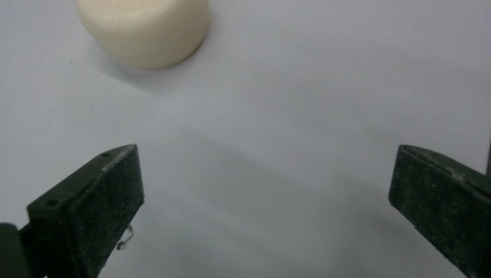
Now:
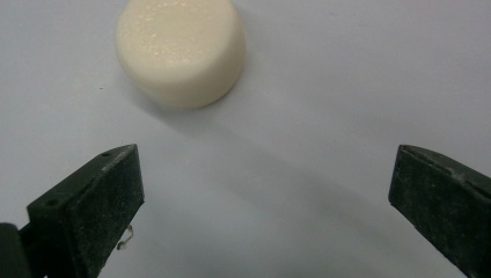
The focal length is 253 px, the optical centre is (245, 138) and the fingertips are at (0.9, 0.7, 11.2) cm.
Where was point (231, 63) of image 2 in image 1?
[191, 9]
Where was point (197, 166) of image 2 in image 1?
[168, 122]
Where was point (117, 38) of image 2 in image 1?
out of view
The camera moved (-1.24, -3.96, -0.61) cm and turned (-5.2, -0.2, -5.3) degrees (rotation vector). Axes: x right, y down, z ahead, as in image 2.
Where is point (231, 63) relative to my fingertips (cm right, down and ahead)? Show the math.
Match in image 1: (191, 9)
Lens distortion: small
Without the rotation = (191, 9) rotated by (5.2, 0.2, 5.3) degrees = (203, -26)
Parallax in y = -26 - 63 = -89 px
Pixels from centre = -26 - 138 = -164 px
Depth = (focal length · move down - pixels from centre · move ahead) / parallax = (253 · (-3.96) - (-164) · (-0.61)) / (-89) = (-1001.88 - 100.04) / (-89) = -1101.92 / (-89) = 12.4 cm
Right of the camera = (x - centre x) · depth / focal length = (231 - 245) · 12.4 / 253 = -0.7 cm
Down from the camera = (y - centre y) · depth / focal length = (63 - 138) · 12.4 / 253 = -3.7 cm
From the fingertips = (right, down, depth) - fingertips = (-0.7, -3.7, 12.4) - (0.9, 0.7, 11.2) = (-1.6, -4.4, 1.2) cm
Between the fingers? no
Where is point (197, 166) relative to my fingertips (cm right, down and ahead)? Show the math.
Match in image 1: (168, 122)
Lens distortion: small
Without the rotation = (168, 122) rotated by (5.2, 0.2, 5.3) degrees = (171, 92)
Parallax in y = 92 - 166 = -74 px
Pixels from centre = 92 - 138 = -46 px
Depth = (focal length · move down - pixels from centre · move ahead) / parallax = (253 · (-3.96) - (-46) · (-0.61)) / (-74) = (-1001.88 - 28.06) / (-74) = -1029.94 / (-74) = 13.9 cm
Right of the camera = (x - centre x) · depth / focal length = (197 - 245) · 13.9 / 253 = -2.6 cm
Down from the camera = (y - centre y) · depth / focal length = (166 - 138) · 13.9 / 253 = 1.5 cm
From the fingertips = (right, down, depth) - fingertips = (-2.6, 1.5, 13.9) - (0.9, 0.7, 11.2) = (-3.5, 0.8, 2.7) cm
Between the fingers? no
